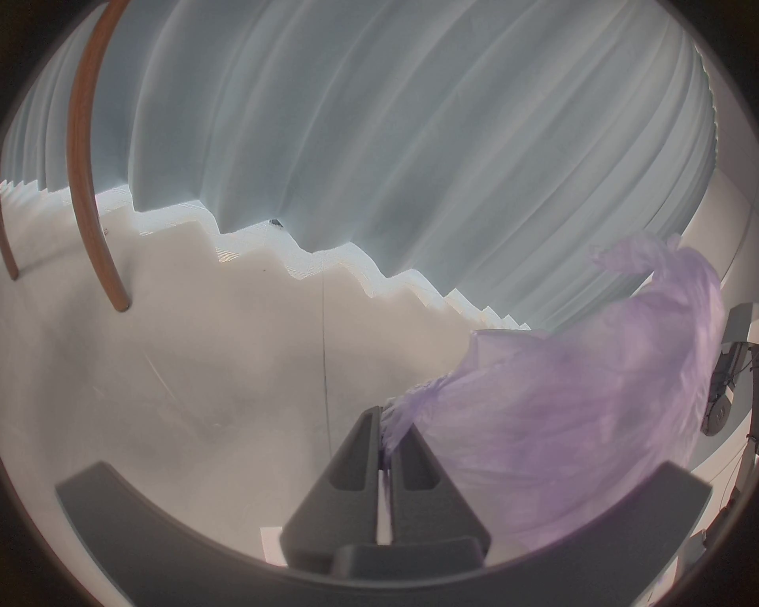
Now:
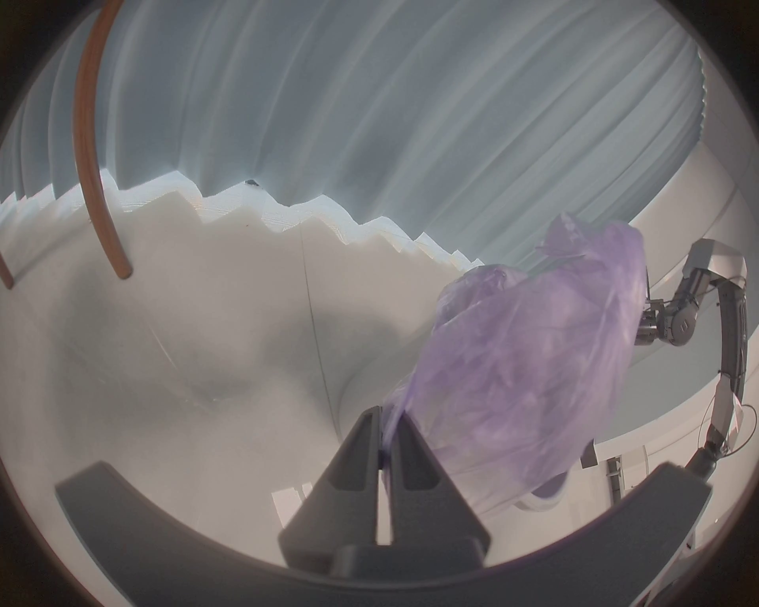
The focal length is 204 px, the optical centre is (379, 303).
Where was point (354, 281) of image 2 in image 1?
[377, 343]
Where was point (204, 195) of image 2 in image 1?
[222, 230]
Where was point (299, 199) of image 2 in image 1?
[324, 245]
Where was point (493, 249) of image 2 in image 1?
[524, 306]
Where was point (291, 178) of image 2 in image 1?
[317, 223]
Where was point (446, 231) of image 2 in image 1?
[478, 287]
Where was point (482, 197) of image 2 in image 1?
[518, 252]
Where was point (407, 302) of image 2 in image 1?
[434, 370]
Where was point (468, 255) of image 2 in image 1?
[499, 312]
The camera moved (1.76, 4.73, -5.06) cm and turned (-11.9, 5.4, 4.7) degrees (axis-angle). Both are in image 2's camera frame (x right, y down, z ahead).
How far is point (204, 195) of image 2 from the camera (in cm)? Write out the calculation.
Match in image 1: (222, 230)
Lens distortion: too large to triangulate
Estimated depth ≈ 30.5 cm
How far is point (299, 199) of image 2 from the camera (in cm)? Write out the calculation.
Match in image 1: (324, 245)
Lens distortion: too large to triangulate
Estimated depth ≈ 42.9 cm
